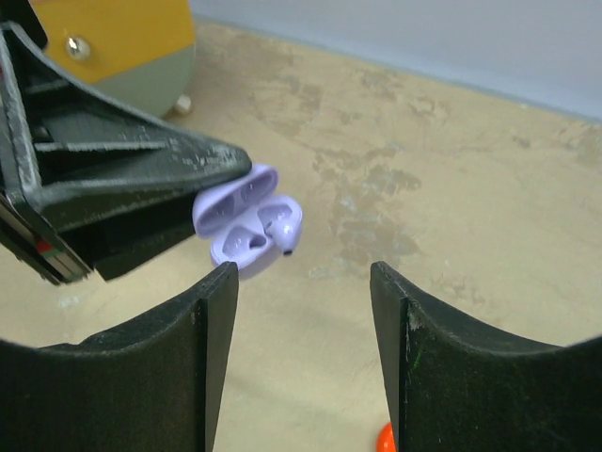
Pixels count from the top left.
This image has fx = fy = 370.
true distance the surface at [269, 433] to the surface at [406, 127]: 37.4 centimetres
the surface at [406, 127] depth from viewpoint: 46.6 centimetres
farther object (the surface at [232, 315] | the surface at [333, 92]): the surface at [333, 92]
the surface at [269, 433] camera distance: 29.8 centimetres
closest to lens, the surface at [20, 284] or the surface at [297, 101]: the surface at [20, 284]
distance camera to the surface at [301, 330]: 33.9 centimetres
